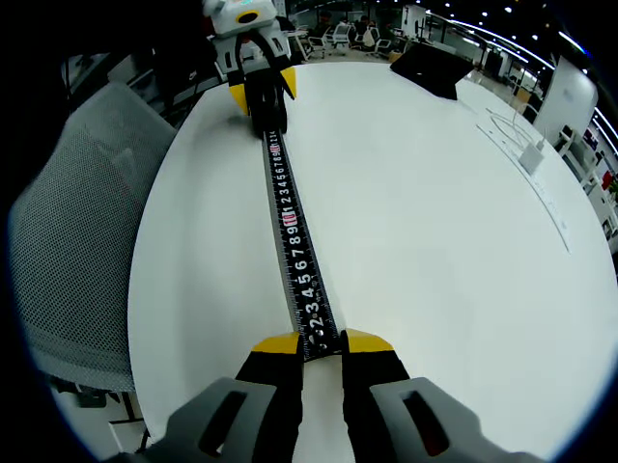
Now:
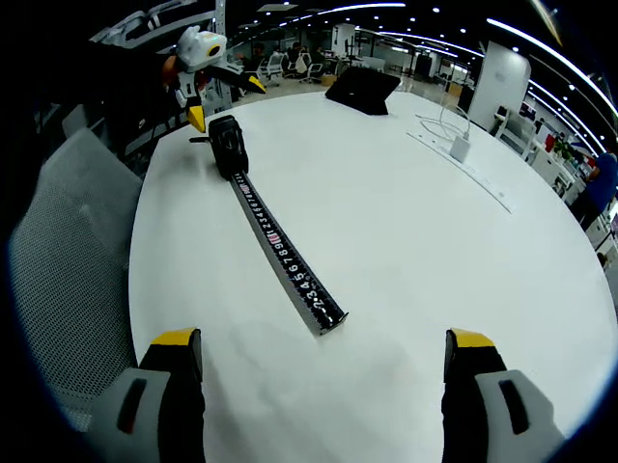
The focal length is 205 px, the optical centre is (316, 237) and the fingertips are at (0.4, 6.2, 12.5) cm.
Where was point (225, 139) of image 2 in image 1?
[260, 91]
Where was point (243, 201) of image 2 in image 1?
[267, 165]
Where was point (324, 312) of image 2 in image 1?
[321, 335]
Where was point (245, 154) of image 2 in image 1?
[284, 111]
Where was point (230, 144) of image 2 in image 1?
[263, 96]
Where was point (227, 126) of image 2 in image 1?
[266, 80]
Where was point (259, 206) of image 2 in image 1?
[285, 173]
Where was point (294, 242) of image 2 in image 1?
[311, 228]
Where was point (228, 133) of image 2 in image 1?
[265, 86]
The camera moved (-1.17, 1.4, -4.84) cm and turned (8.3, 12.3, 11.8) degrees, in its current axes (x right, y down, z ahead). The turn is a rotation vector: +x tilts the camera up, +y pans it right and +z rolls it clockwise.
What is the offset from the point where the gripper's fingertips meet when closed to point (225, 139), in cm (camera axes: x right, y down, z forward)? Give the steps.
In image 1: (260, 91)
Lens distortion: noticeable, but triangulation still works here
Corrected for the turn = (260, 91) rotated by (-8.3, -12.3, -11.8) degrees = (189, 139)
Parallax in x = 189 - 225 = -36 px
Pixels from centre = 189 - 316 = -127 px
Depth = (focal length · move right - pixels from centre · move ahead) / parallax = (205 · (-1.17) - (-127) · (-4.84)) / (-36) = (-239.85 - 614.68) / (-36) = -854.53 / (-36) = 23.7 cm
Right of the camera ≈ -12.3 cm
Down from the camera ≈ -13.3 cm
From the fingertips = (right, down, depth) - fingertips = (-12.3, -13.3, 23.7) - (0.4, 6.2, 12.5) = (-12.7, -19.5, 11.2) cm
Between the fingers? no
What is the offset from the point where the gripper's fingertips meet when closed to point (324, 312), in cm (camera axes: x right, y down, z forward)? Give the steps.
In image 1: (321, 335)
Lens distortion: small
Corrected for the turn = (321, 335) rotated by (-8.3, -12.3, -11.8) degrees = (301, 377)
Parallax in y = 377 - 312 = 65 px
Pixels from centre = 377 - 237 = 140 px
Depth = (focal length · move down - pixels from centre · move ahead) / parallax = (205 · 1.4 - 140 · (-4.84)) / 65 = (287 - (-677.6)) / 65 = 964.6 / 65 = 14.8 cm
Right of the camera ≈ 0.6 cm
Down from the camera ≈ 5.6 cm
From the fingertips = (right, down, depth) - fingertips = (0.6, 5.6, 14.8) - (0.4, 6.2, 12.5) = (0.2, -0.6, 2.3) cm
Between the fingers? no
